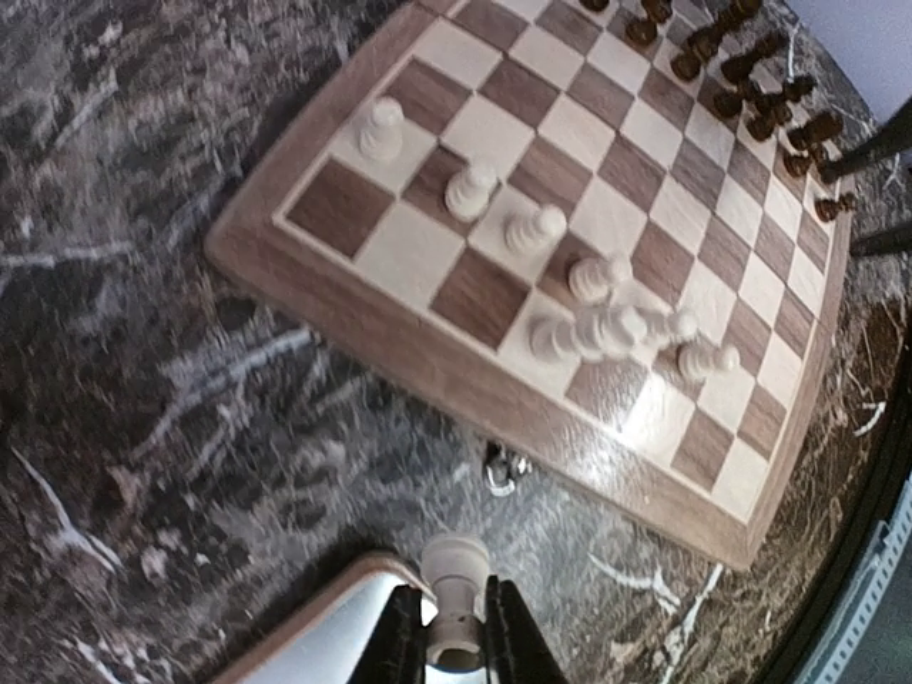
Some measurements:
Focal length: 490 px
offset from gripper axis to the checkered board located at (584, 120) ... 5.9 centimetres right and 9.8 centimetres up.
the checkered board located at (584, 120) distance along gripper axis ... 15.7 centimetres.
